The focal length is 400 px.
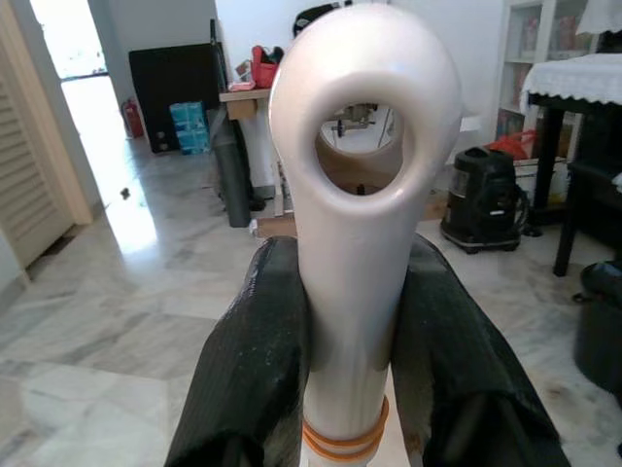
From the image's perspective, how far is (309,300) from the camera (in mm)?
74

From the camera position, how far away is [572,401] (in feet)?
3.237

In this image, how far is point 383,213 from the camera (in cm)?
6.1

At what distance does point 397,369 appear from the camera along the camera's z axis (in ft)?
0.264

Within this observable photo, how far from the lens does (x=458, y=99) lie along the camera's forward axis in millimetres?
65

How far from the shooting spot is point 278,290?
67 mm

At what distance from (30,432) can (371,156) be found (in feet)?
4.400

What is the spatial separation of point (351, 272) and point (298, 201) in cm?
1.5

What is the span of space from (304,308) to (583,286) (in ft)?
3.810

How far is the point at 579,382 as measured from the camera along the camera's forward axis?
3.372 feet

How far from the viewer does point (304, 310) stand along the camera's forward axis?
67 millimetres

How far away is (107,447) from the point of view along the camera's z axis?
3.224 feet

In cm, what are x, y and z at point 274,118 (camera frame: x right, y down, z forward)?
(-0.6, -1.8, 6.3)

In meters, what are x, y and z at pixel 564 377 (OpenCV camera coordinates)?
(0.665, 0.385, 1.047)

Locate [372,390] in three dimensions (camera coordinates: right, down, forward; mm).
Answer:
(14, 37, 91)
